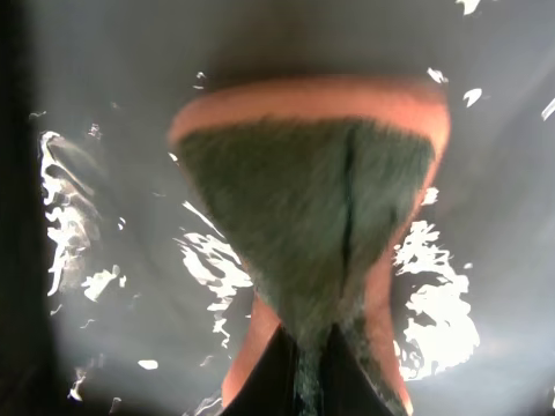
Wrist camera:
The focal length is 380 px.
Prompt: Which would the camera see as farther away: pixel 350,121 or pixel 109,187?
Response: Pixel 109,187

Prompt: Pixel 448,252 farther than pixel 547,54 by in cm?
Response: ~2.8 centimeters

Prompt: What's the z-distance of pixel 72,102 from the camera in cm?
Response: ~9.6 centimeters

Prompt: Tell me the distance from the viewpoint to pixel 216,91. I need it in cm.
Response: ~8.6 centimeters

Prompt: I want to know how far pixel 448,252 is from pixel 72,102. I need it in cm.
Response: ~10.4 centimeters

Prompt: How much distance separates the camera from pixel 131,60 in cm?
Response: ~8.8 centimeters

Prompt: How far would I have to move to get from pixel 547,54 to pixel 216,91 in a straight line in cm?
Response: ~7.0 centimeters

